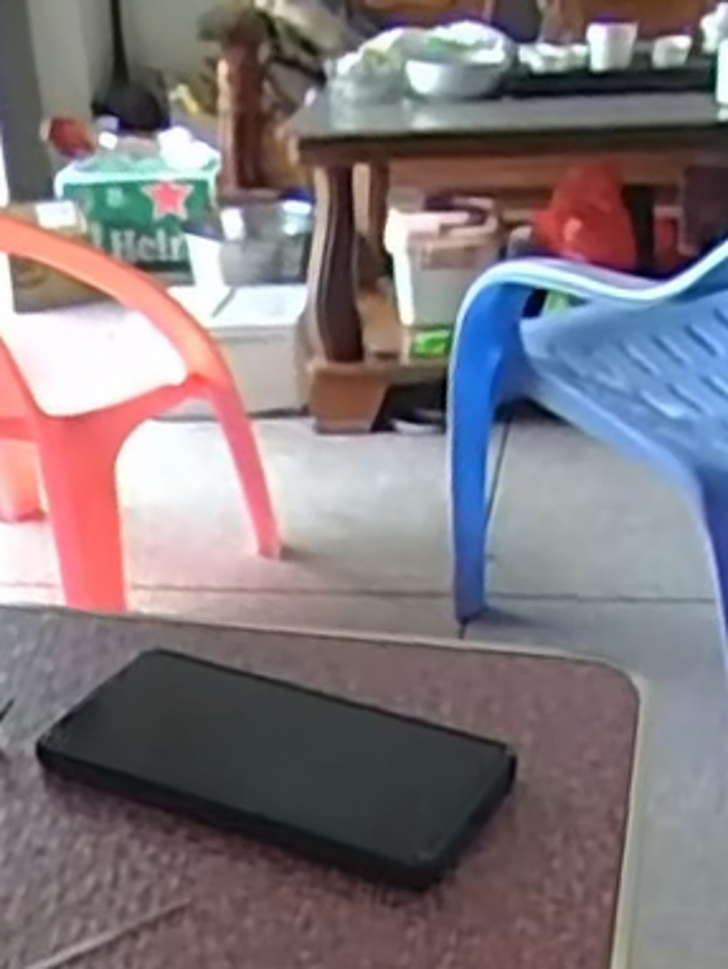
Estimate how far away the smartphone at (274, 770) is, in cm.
56.5
